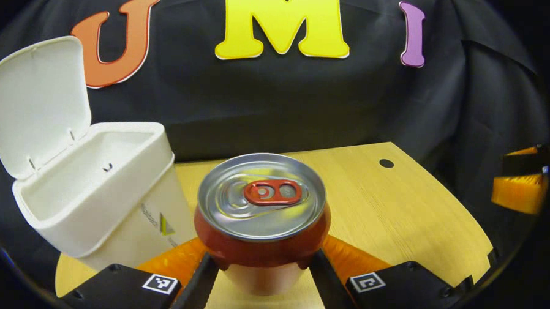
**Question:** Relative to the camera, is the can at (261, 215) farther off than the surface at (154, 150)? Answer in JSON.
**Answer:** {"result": false}

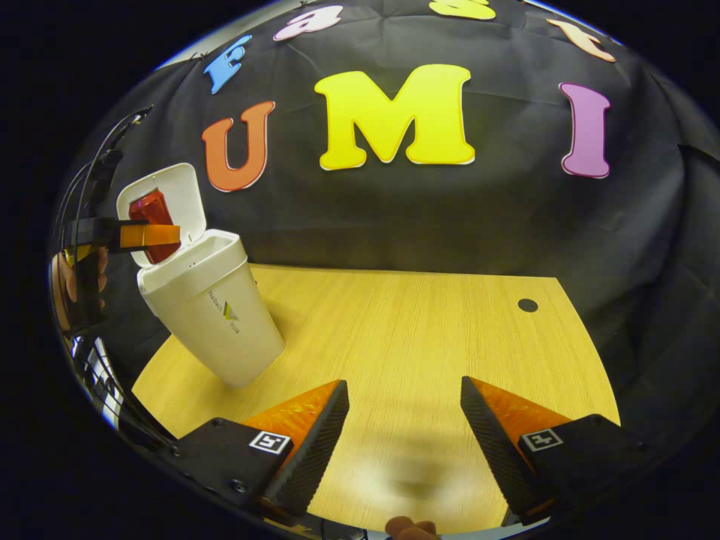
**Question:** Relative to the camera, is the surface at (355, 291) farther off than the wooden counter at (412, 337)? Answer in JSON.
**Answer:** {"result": true}

